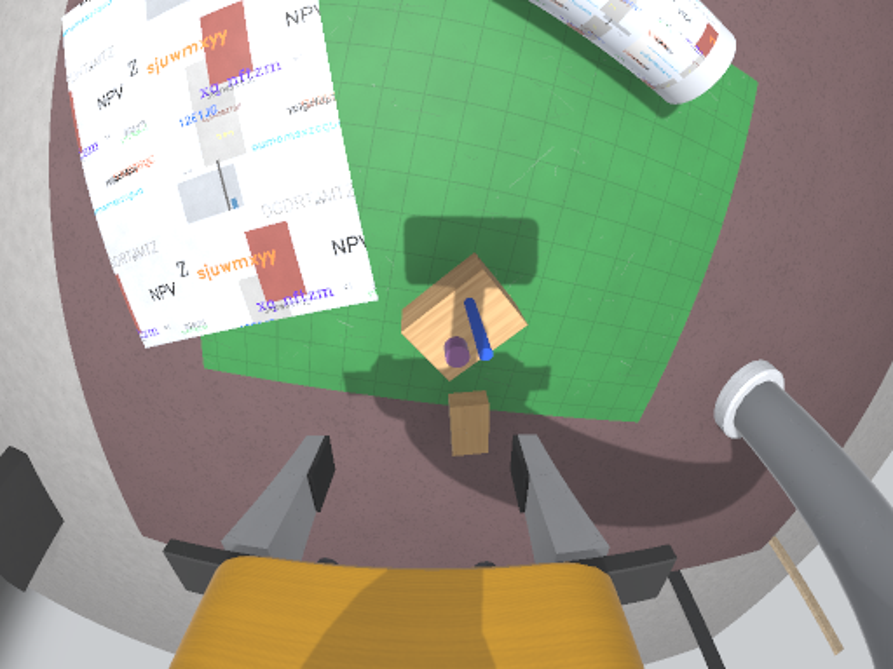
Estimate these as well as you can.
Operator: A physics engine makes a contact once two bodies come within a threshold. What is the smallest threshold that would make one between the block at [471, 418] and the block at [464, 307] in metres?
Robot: 0.04
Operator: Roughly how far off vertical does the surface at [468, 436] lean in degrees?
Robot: 90
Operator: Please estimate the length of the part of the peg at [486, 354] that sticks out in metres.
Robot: 0.06
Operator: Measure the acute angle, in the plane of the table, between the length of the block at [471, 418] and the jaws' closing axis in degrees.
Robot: 88
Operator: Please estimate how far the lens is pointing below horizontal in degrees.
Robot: 62
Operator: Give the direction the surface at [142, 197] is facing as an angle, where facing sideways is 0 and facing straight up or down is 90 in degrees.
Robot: 90
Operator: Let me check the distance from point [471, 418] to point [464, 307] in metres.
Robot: 0.10
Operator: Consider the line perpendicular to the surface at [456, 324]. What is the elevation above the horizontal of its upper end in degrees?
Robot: 90
